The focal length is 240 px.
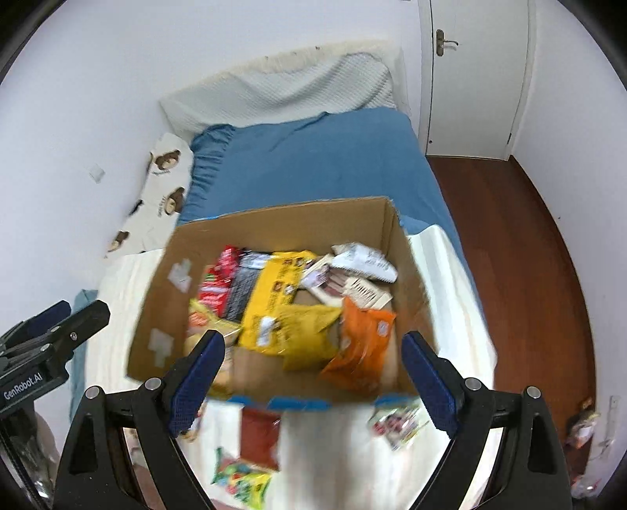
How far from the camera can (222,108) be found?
121.7cm

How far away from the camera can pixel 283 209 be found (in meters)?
0.327

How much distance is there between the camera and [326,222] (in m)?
0.342

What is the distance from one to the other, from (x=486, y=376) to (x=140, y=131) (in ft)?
5.859

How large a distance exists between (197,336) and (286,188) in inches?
31.87

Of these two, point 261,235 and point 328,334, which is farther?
point 261,235

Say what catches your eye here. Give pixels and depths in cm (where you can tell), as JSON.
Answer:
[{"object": "small packet", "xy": [396, 424], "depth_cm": 22.5}, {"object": "dark red packet", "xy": [261, 436], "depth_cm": 25.5}, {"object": "open cardboard box", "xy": [282, 216], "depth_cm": 33.5}, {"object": "colourful candy bag", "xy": [243, 483]}, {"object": "wall", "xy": [604, 353]}]

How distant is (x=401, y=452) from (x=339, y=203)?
1.104 feet

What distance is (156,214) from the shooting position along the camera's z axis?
3.370ft

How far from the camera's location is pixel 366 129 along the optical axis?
3.567 ft

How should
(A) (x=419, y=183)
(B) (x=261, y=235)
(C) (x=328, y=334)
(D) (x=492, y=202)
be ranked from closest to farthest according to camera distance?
(C) (x=328, y=334) → (B) (x=261, y=235) → (A) (x=419, y=183) → (D) (x=492, y=202)

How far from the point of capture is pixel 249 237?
368mm

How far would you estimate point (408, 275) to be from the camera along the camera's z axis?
262 mm

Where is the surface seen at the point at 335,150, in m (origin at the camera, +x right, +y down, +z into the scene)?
(0.111, -0.539, 1.043)

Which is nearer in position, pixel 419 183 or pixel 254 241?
pixel 254 241

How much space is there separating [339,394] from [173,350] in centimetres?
24.8

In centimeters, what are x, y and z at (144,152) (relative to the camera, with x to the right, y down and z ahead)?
(-102.3, -68.9, 109.9)

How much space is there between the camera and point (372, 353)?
0.259 meters
